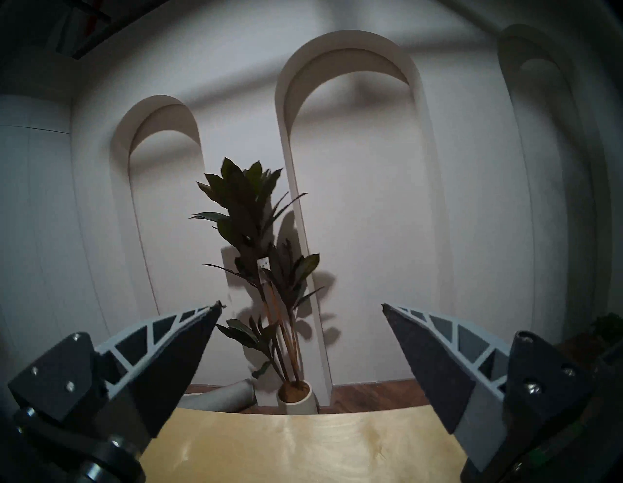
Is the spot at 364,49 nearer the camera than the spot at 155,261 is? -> Yes.
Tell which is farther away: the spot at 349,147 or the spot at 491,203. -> It would be the spot at 349,147.
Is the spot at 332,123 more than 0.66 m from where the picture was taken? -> Yes.
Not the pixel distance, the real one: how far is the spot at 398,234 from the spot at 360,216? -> I get 0.26 m.
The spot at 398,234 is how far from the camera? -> It's about 1.41 m away.
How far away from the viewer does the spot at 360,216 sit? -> I'd estimate 1.44 m.
